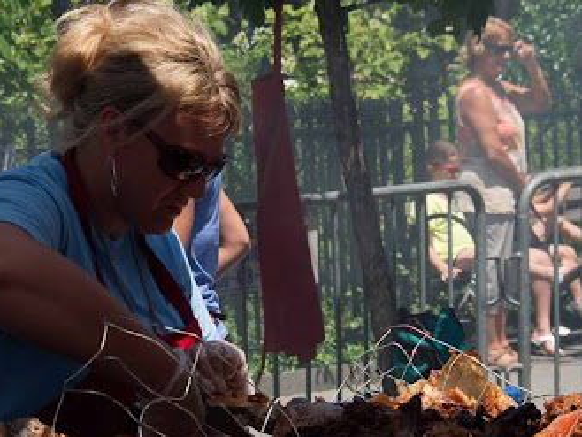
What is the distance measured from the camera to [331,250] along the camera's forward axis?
1507 centimetres

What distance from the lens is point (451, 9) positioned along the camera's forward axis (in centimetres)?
1203

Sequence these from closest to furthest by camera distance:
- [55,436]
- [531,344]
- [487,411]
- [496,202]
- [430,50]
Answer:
1. [55,436]
2. [487,411]
3. [531,344]
4. [496,202]
5. [430,50]

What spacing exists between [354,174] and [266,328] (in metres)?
0.73

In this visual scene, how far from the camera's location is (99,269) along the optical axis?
211 inches

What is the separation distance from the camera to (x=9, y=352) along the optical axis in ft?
16.5

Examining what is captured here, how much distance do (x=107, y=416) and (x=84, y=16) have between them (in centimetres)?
83

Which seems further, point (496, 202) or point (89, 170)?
point (496, 202)

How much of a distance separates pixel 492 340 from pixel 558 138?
10601 mm

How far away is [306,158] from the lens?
73.5 feet

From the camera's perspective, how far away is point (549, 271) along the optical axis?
15.2m

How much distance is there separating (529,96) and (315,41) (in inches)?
109

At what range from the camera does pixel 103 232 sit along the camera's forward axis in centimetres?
542

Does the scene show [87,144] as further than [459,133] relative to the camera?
No

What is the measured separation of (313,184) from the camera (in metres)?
22.3

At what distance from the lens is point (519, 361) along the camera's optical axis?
14164mm

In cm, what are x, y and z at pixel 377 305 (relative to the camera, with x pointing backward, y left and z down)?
(-1175, -36, 36)

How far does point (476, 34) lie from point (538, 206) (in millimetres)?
6046

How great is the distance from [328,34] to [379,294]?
1097 millimetres

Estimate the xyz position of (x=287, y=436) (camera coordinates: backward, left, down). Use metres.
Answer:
(-5.12, 0.01, 0.39)

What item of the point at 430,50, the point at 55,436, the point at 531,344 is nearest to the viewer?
the point at 55,436

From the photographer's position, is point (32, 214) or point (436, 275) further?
point (436, 275)

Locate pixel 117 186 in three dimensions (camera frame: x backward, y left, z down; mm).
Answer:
(-5298, 323, -59)
